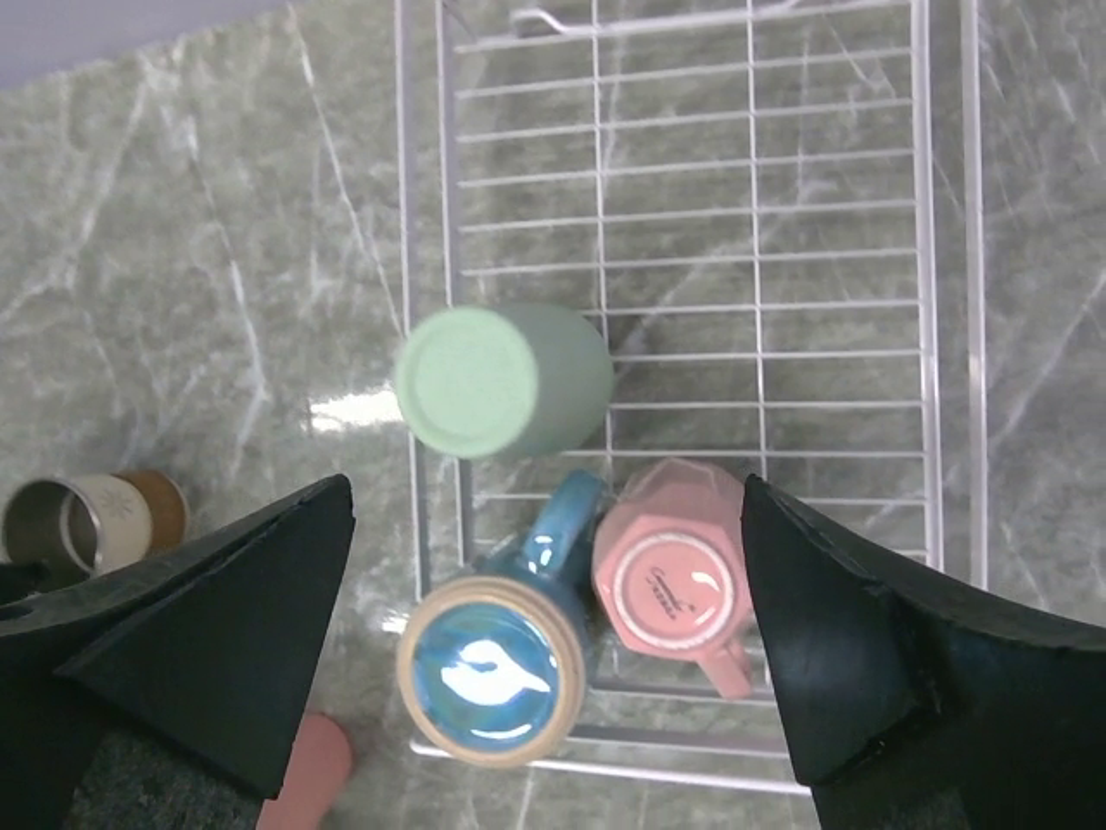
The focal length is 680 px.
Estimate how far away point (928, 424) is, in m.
0.394
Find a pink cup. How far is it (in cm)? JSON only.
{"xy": [669, 557], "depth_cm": 27.0}
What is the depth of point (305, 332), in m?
0.470
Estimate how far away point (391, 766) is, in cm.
47.0
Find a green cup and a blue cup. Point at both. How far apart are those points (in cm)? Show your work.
Green cup: pixel (508, 381), depth ~ 26.1 cm
Blue cup: pixel (496, 649), depth ~ 27.9 cm
Offset in the image plane ~ 11.0 cm
Depth offset = 27.9 - 26.1 = 1.8 cm
Straight-line distance = sqrt(offset in the image plane**2 + depth offset**2) = sqrt(11.0**2 + 1.8**2) = 11.1 cm
